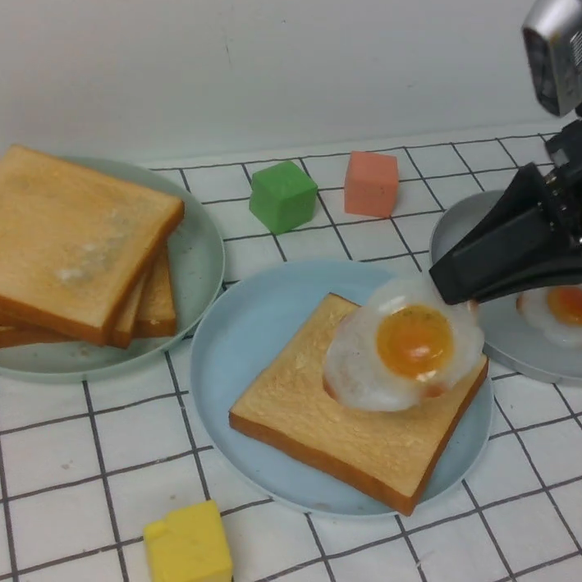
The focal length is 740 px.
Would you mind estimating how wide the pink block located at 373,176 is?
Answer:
about 4.0 cm
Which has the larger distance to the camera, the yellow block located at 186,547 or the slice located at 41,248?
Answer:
the slice
